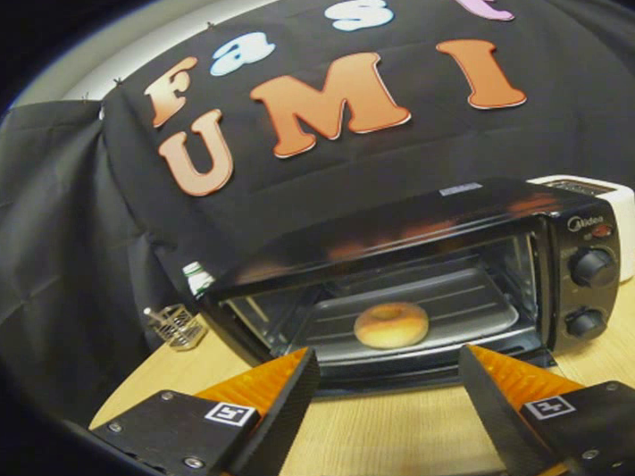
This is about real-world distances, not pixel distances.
**Question:** Measure how far the spot at pixel (206, 356) and the spot at pixel (399, 461) are from each other. Use a full sentence.
**Answer:** From the spot at pixel (206, 356) to the spot at pixel (399, 461) it is 49 centimetres.

**Question:** From this vantage point, how far off is the white appliance @ (627, 230)? Tell me briefly.
**Answer:** The white appliance @ (627, 230) sits 20 centimetres from the camera.

**Question:** From this vantage point, how far off is the spot at pixel (399, 461)? Use a full sentence.
**Answer:** Relative to the camera, the spot at pixel (399, 461) sits at a depth of 17 centimetres.

**Question:** Give me the depth of the spot at pixel (353, 416). Use a full sentence.
**Answer:** Along the camera's viewing axis, the spot at pixel (353, 416) is 25 centimetres out.

**Question:** Tell me the distance between the camera and the spot at pixel (355, 161). Use a full sentence.
**Answer:** Along the camera's viewing axis, the spot at pixel (355, 161) is 74 centimetres out.

**Question:** Which is farther from the spot the photo was taken from, the spot at pixel (188, 391) or the spot at pixel (206, 356)? Use a full sentence.
**Answer:** Looking at the spot at pixel (188, 391) and the spot at pixel (206, 356), the one further back is the spot at pixel (206, 356).

**Question:** how much further back is the spot at pixel (306, 191) compared to the spot at pixel (576, 199)
Use a full sentence.
**Answer:** Measured from the camera, the spot at pixel (306, 191) sits behind the spot at pixel (576, 199) by 66 centimetres.

